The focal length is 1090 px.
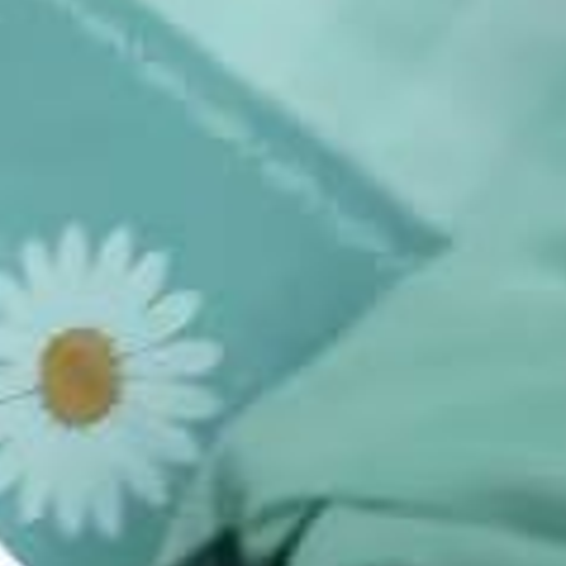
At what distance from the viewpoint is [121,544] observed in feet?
1.387

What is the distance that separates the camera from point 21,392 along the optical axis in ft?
1.480

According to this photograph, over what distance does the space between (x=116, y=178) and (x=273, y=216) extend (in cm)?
7.3

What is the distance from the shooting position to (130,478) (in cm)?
42.5

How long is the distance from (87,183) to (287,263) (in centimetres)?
9.8

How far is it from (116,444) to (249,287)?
8.4 centimetres

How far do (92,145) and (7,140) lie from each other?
0.148ft

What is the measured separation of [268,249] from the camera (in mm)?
412

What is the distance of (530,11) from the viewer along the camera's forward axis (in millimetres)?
382

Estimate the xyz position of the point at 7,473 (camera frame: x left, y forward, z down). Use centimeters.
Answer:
(11.5, 44.9, 7.9)

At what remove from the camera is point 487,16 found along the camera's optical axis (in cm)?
38.8

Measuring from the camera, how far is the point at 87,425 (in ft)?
1.433

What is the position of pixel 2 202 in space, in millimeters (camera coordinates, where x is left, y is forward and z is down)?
(120, 468, -35)

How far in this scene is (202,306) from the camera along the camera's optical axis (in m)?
0.420

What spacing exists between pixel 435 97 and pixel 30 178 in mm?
177

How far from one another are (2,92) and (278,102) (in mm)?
132

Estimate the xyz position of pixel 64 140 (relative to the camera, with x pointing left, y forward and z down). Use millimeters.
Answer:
(91, 458, -59)

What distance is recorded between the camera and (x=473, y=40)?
389mm
